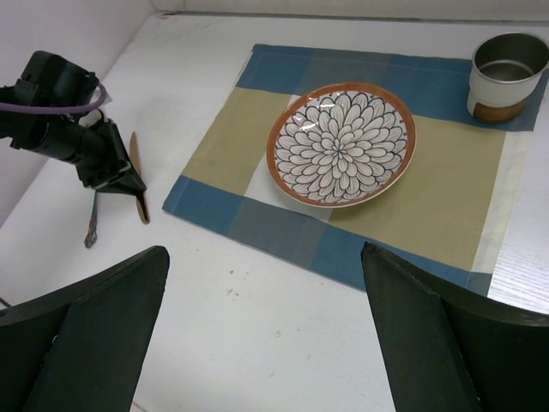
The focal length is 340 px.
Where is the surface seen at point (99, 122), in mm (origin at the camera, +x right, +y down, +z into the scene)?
(-266, -129, 504)

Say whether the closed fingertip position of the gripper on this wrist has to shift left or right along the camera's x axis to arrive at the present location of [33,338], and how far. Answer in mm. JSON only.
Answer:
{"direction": "left", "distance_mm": 44}

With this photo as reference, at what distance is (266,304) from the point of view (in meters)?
0.44

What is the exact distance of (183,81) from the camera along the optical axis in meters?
0.68

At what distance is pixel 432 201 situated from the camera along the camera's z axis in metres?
0.42

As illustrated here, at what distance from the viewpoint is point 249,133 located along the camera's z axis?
0.56 metres

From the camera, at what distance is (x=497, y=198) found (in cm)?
40.1

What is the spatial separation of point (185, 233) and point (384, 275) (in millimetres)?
446

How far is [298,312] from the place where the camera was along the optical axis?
1.389 feet

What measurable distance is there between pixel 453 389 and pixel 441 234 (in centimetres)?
36.7

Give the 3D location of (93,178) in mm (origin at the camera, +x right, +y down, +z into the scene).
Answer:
(-273, -44, 504)

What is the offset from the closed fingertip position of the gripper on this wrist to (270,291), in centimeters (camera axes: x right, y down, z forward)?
(-0.2, 9.0, 29.6)

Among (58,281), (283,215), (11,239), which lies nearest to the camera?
(283,215)

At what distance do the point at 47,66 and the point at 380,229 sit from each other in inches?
17.56

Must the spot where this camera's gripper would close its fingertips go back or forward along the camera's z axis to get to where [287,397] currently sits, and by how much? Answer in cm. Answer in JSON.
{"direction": "forward", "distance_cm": 23.9}

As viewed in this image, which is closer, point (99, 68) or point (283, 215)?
point (283, 215)

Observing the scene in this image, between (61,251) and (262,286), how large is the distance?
39.5 cm

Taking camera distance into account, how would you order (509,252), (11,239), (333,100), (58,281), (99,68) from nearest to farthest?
(509,252)
(333,100)
(58,281)
(11,239)
(99,68)

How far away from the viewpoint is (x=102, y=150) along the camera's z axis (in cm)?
48.8

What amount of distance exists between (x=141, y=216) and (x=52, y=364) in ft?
1.72

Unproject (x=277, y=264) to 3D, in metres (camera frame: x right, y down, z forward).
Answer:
(0.002, 0.076, 0.457)

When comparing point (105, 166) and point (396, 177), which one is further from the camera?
point (105, 166)

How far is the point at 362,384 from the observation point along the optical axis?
0.37 metres

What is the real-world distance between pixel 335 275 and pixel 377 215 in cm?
9.5

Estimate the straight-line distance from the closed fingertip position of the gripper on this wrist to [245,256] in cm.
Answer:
33.4

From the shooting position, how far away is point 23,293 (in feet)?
1.93

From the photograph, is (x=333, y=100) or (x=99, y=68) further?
(x=99, y=68)
